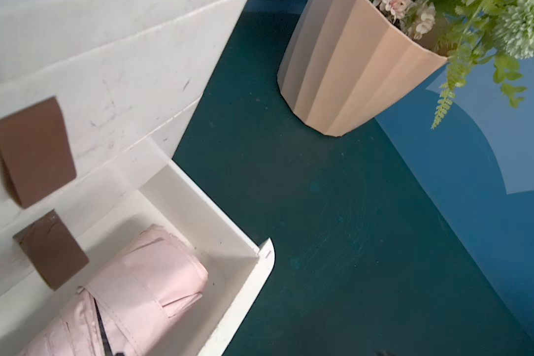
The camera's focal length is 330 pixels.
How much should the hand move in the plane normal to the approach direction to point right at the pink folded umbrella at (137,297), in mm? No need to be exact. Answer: 77 left and 86 down
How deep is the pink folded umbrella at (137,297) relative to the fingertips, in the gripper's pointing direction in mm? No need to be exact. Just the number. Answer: 100
